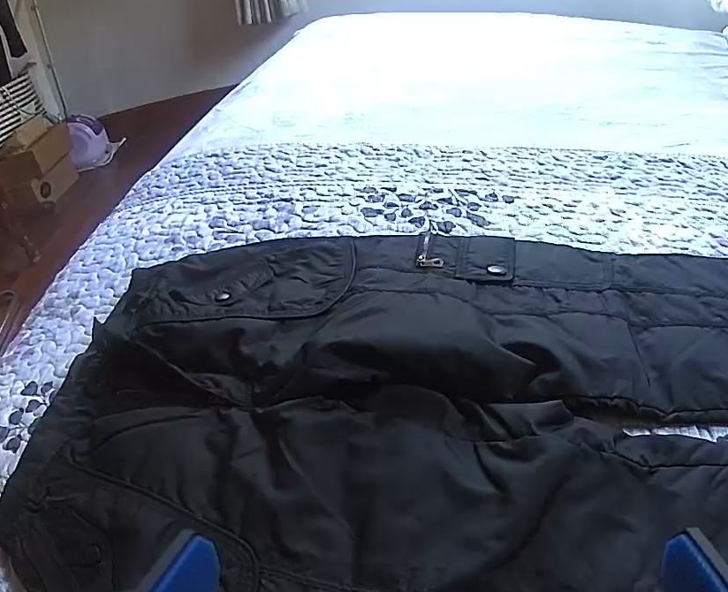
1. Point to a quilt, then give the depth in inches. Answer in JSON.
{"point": [279, 196], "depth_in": 25.1}
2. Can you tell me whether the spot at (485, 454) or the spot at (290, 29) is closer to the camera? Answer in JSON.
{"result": "spot at (485, 454)"}
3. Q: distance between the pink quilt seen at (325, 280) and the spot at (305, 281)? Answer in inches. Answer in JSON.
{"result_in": null}
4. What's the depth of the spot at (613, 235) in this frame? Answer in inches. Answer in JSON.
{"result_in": 19.4}
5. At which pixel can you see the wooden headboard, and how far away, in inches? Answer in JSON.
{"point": null, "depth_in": null}
